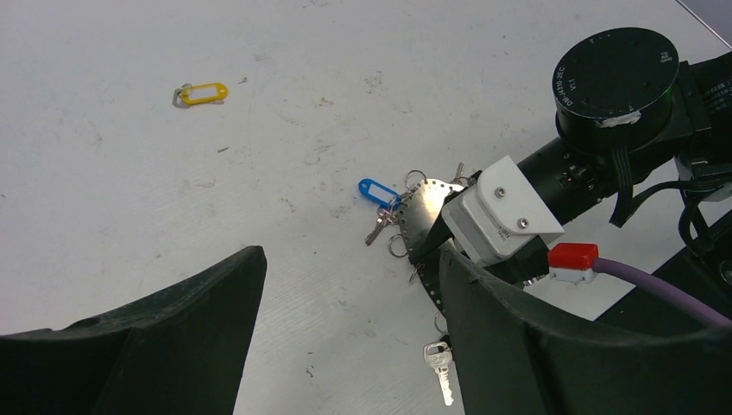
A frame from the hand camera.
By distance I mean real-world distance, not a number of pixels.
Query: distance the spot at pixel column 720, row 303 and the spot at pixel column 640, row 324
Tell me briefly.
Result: 10.0 centimetres or so.
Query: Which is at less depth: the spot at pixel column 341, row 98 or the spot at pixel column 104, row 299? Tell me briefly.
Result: the spot at pixel column 104, row 299
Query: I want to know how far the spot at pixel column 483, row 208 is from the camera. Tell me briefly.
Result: I'd say 19.7 centimetres.
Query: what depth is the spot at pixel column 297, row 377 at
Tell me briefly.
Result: Close to 32.1 centimetres.
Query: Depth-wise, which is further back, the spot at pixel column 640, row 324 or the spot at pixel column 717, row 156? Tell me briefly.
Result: The spot at pixel column 640, row 324 lies farther out.
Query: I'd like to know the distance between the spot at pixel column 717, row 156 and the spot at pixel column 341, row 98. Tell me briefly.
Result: Around 33.3 centimetres.
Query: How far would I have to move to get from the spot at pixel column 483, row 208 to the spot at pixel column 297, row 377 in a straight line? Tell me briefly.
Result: About 22.5 centimetres, straight-line.
